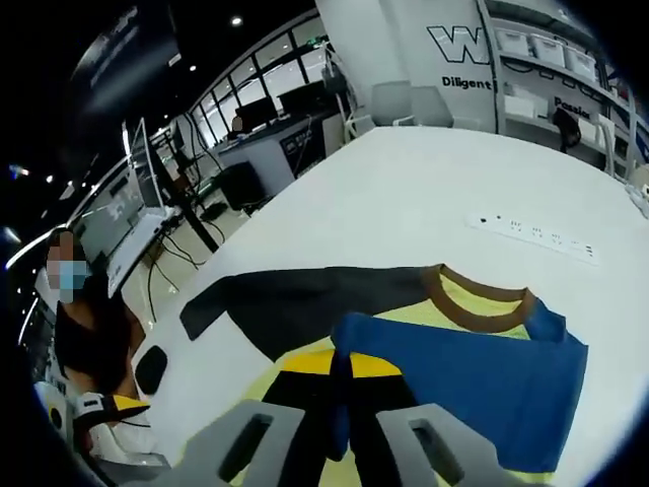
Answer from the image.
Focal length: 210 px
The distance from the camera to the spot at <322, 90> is 6.8 feet.
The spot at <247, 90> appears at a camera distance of 10.2 feet.
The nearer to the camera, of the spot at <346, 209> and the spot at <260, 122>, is the spot at <346, 209>.
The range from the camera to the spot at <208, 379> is 0.7 feet.
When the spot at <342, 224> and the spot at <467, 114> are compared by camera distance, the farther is the spot at <467, 114>.
